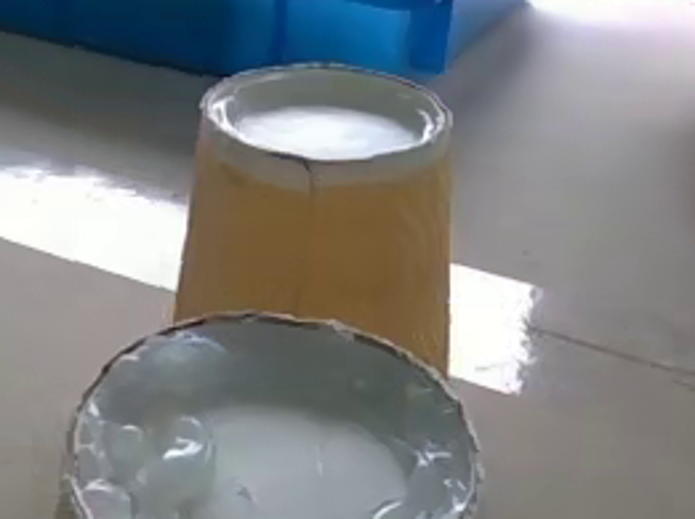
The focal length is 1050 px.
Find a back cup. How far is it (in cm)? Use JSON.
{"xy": [312, 206], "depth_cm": 19.1}
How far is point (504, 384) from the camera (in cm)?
26.8
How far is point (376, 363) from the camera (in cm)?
12.6
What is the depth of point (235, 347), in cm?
12.6
